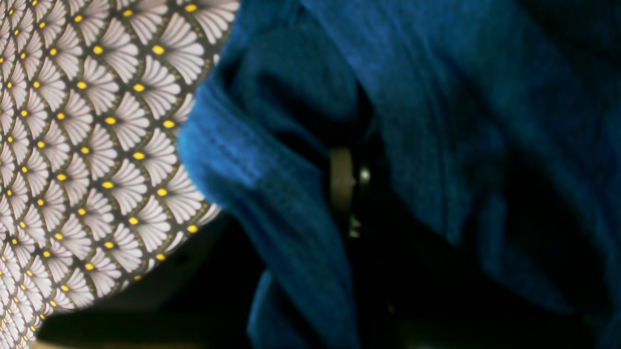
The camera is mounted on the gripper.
estimated depth of the surface at (74, 156): 15.1 centimeters
camera range to the surface at (169, 138): 13.7 centimeters
distance the surface at (33, 77) to the surface at (27, 26): 2.8 centimeters
range the surface at (109, 218) to the surface at (169, 138): 6.3 centimeters
dist the surface at (98, 284) to the surface at (74, 156): 7.8 centimeters
